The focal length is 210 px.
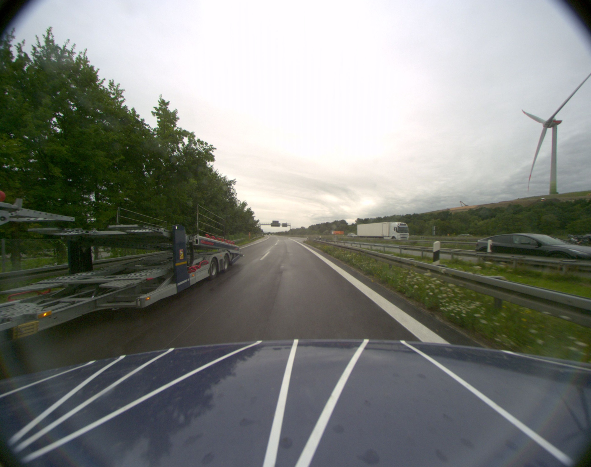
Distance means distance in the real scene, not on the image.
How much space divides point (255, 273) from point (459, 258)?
10.0 metres

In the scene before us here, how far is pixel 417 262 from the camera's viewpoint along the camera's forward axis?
481 inches

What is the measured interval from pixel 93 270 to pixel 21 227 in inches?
164

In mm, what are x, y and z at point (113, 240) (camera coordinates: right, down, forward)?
(-4257, 120, 4830)

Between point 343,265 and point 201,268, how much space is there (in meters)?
6.38

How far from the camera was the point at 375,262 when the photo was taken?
8.04 metres

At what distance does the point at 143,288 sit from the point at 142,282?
44cm

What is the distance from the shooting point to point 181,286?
5.35 meters

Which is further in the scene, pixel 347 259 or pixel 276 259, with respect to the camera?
pixel 276 259

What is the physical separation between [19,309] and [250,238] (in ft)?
148

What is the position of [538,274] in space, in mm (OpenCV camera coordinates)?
(9354, 1488, 8034)

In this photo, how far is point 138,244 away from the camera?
19.3 ft

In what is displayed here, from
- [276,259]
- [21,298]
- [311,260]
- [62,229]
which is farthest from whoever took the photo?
[276,259]

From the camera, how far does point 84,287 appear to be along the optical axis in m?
4.34

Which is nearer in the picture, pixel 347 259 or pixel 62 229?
pixel 62 229

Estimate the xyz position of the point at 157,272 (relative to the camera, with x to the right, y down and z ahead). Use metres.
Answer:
(-3.86, 1.01, 5.74)

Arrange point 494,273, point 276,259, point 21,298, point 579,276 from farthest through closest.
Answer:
point 276,259, point 494,273, point 579,276, point 21,298

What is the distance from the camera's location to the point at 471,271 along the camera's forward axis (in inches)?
368

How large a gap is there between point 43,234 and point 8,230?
2.86ft

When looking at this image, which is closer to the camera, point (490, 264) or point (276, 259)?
point (490, 264)

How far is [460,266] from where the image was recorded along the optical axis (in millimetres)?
10140

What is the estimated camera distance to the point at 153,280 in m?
4.58

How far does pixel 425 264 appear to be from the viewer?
11.7 metres
